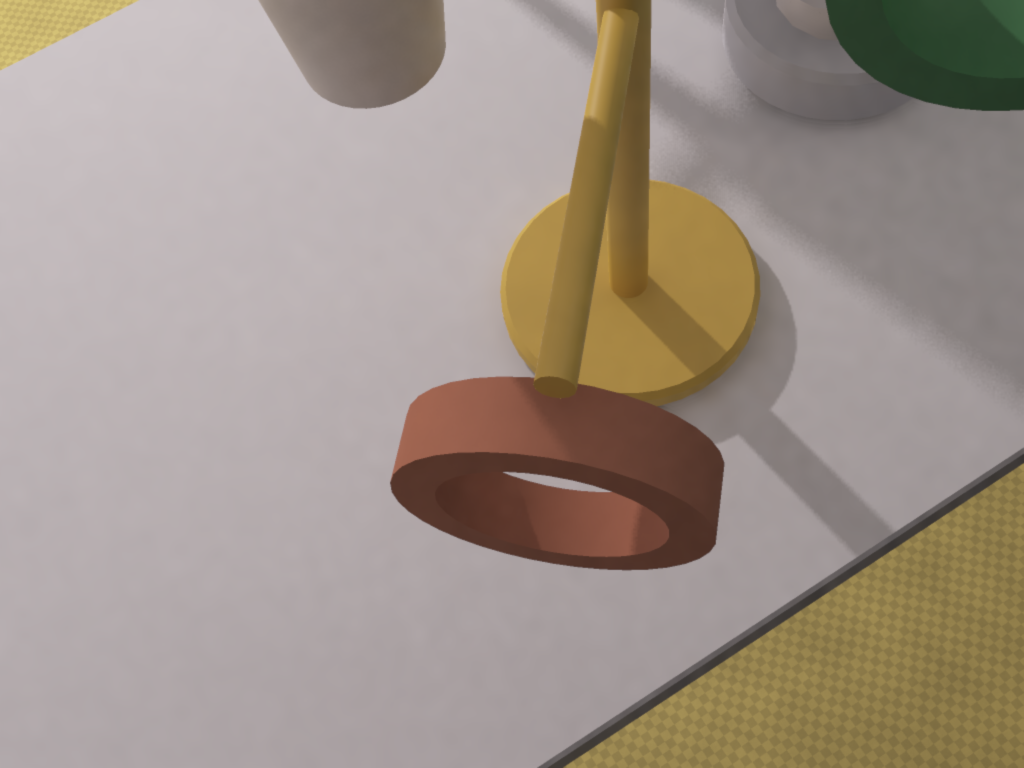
**Depth estimate for the point at (x=733, y=247), please. No need to be exact.**
approx. 543 mm

**If I'm looking through this camera, how far away is the point at (x=218, y=134)? No need to be exact.**
approx. 625 mm

**Camera-wise, the point at (x=350, y=215) or the point at (x=468, y=443), which is closer?**
the point at (x=468, y=443)

**What's the length of the vector from the point at (x=218, y=134) to the point at (x=733, y=247)? No need to be exact.**
approx. 294 mm

